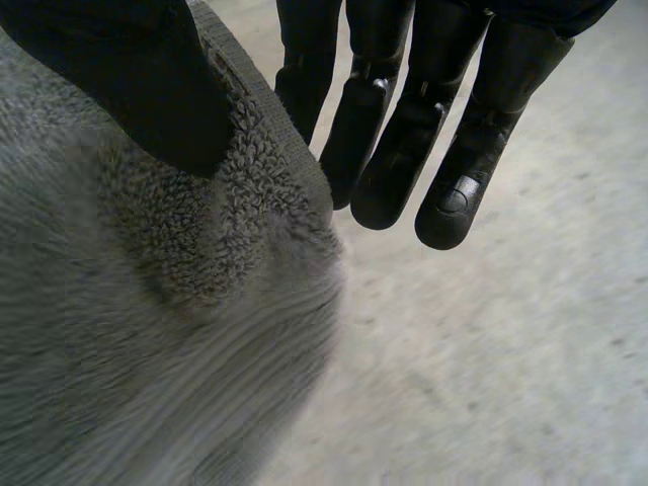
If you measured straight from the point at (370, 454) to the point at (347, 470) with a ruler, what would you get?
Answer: roughly 3.5 centimeters
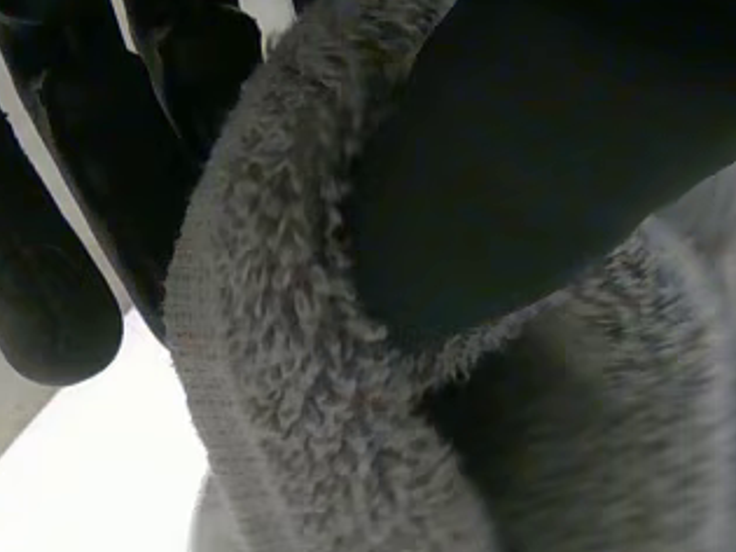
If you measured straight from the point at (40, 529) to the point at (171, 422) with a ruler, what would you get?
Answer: roughly 11.6 centimeters
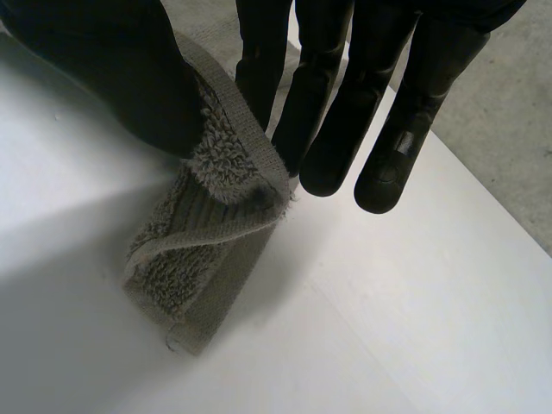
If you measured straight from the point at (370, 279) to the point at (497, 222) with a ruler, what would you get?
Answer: roughly 33.6 centimeters
